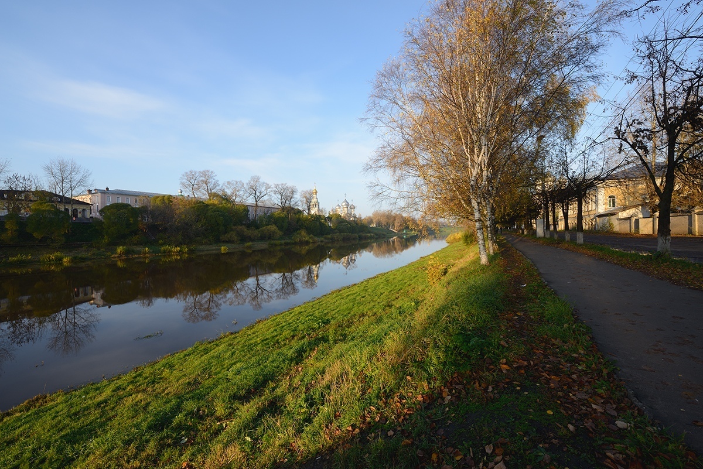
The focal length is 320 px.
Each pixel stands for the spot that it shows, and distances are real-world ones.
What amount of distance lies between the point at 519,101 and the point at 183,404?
1490 centimetres

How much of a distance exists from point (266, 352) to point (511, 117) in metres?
12.4

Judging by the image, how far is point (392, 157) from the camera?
45.1 ft

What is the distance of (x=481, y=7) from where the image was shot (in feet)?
35.0

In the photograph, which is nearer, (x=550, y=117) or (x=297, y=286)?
(x=550, y=117)

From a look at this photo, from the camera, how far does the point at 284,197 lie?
78.6m

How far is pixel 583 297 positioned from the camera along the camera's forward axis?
7.62 metres

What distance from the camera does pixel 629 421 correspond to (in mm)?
3002

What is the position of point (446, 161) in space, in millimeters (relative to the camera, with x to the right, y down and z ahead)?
(4172, -3209, 13938)

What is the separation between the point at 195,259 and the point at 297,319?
31.1 m

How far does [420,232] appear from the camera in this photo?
50.7 ft

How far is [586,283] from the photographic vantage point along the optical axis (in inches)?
363

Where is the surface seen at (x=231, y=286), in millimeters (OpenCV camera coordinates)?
(-8518, 3665, 22609)

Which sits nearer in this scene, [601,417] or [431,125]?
[601,417]

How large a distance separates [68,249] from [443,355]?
46541mm

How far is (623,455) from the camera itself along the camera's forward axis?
2.66 meters

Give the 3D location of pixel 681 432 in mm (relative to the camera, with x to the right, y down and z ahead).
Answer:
(3001, 1809, 2896)

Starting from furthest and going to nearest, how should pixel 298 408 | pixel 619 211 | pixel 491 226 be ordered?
1. pixel 619 211
2. pixel 491 226
3. pixel 298 408

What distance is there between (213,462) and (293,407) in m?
1.29

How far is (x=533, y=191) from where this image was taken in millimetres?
26125

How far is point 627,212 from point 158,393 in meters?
47.6

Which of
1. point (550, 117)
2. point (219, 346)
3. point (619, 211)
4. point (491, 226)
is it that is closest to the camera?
point (219, 346)

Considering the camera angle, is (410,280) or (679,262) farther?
(410,280)
